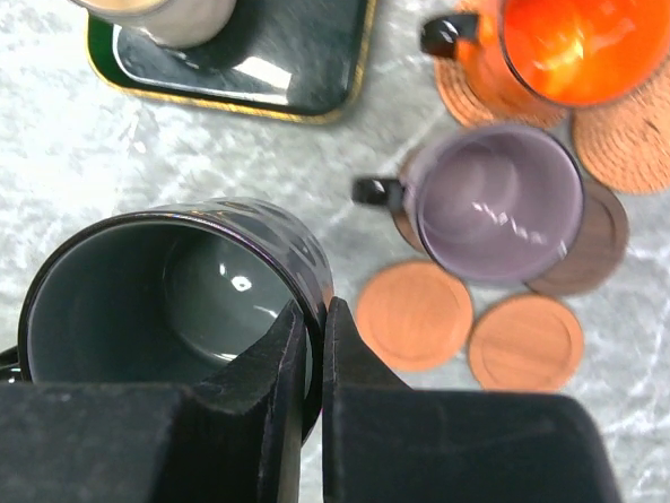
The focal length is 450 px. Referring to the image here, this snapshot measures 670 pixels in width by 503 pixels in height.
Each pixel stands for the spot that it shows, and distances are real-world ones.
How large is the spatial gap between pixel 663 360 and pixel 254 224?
37.5 cm

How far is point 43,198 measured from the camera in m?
0.332

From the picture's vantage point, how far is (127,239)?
0.148m

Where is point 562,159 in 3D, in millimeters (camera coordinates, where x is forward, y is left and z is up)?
(230, -118, 48)

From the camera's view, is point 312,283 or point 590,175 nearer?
point 312,283

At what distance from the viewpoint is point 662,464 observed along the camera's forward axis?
0.376m

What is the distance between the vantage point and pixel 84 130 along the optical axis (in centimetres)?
32.0

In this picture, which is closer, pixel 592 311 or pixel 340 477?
pixel 340 477

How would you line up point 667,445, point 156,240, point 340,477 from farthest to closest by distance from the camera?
point 667,445 → point 156,240 → point 340,477

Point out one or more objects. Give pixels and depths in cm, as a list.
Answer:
- mauve cup (489, 204): 31.6 cm
- dark brown coaster (591, 249): 32.8 cm
- orange cup (585, 34): 28.0 cm
- dark grey-green cup (156, 311): 18.2 cm
- woven coaster (472, 90): 30.2 cm

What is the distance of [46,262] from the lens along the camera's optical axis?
124 millimetres

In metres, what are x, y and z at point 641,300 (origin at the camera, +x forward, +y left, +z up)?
(0.343, -0.238, -0.038)

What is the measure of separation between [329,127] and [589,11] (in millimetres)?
176

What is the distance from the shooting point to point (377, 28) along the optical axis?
0.303m

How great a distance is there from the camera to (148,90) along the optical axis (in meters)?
0.300

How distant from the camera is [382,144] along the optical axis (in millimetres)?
320

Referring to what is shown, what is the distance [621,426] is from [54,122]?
19.95 inches

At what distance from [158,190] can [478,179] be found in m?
0.233
